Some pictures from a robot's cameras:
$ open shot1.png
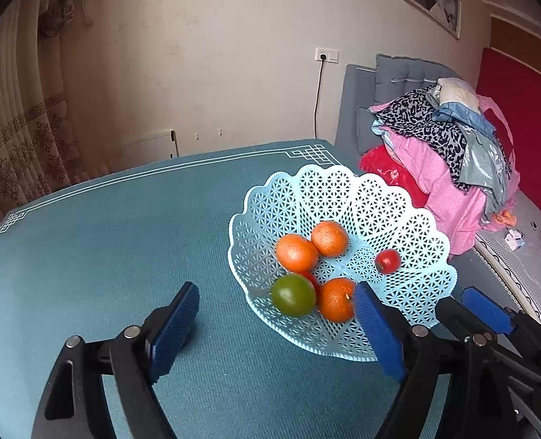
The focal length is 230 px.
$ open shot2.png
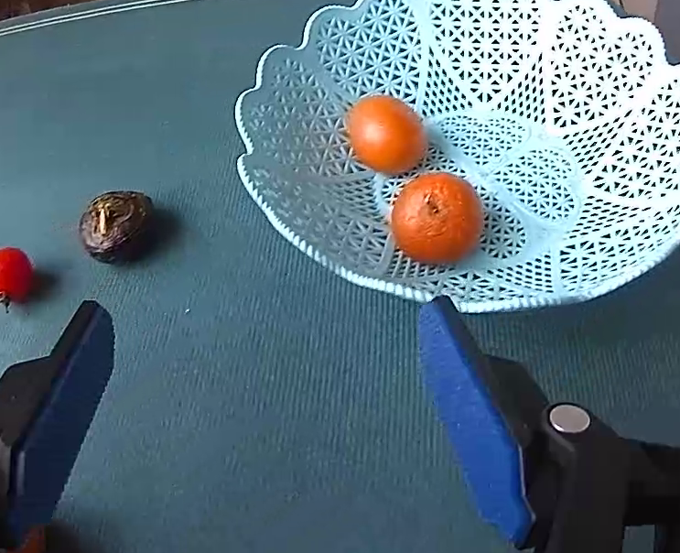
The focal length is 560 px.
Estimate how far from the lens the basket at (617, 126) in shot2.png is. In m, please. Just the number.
0.258

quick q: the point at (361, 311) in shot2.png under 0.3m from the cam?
Yep

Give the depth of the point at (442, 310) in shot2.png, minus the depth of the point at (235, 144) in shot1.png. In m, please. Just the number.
-1.273

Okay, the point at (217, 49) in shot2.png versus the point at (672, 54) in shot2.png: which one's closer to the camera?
point at (217, 49) in shot2.png

